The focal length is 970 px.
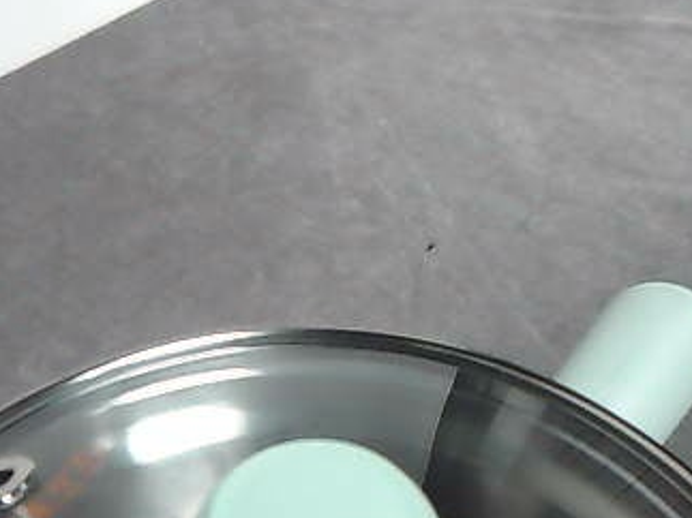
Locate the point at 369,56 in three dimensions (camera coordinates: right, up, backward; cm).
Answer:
(1.4, 12.4, -61.2)

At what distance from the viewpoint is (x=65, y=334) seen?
1.325 feet

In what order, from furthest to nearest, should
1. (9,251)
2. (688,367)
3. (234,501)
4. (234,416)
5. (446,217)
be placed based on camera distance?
(446,217), (9,251), (688,367), (234,416), (234,501)

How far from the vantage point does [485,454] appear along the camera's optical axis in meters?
0.186

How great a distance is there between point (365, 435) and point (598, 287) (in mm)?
282

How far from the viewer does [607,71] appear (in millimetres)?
608

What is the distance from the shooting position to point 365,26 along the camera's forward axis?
2.112 feet

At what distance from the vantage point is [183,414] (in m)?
0.182

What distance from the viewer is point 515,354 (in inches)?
15.99

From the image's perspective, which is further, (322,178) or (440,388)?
(322,178)

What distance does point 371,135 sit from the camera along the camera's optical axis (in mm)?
540

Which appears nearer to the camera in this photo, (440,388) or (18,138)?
(440,388)

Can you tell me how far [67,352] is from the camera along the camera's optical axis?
0.396 meters

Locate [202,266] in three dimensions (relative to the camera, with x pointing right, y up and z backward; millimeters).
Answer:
(-66, -3, -444)

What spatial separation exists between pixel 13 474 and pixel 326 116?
405mm

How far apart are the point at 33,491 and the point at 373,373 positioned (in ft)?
0.222

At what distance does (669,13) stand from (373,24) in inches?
7.91

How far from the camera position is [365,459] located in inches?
4.61

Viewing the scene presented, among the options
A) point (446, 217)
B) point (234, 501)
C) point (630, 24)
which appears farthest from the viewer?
point (630, 24)

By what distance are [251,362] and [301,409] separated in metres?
0.014

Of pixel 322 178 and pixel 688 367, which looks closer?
pixel 688 367

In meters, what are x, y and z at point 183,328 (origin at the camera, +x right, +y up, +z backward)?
(-0.069, -0.030, -0.410)

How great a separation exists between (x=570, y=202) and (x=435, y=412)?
32.8 cm
